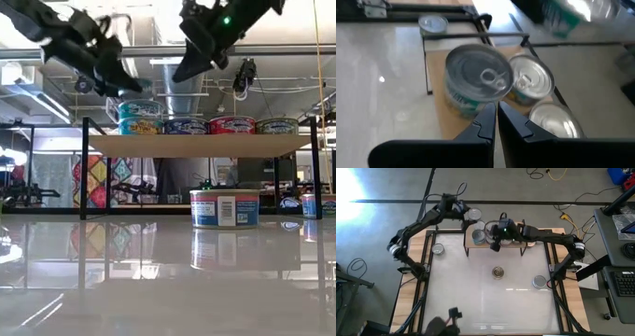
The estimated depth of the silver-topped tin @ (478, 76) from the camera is 17.8 centimeters.
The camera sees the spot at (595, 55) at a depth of 219.6 centimeters.
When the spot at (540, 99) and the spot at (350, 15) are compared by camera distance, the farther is the spot at (350, 15).
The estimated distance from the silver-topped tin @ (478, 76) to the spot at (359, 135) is 28.0 centimeters.
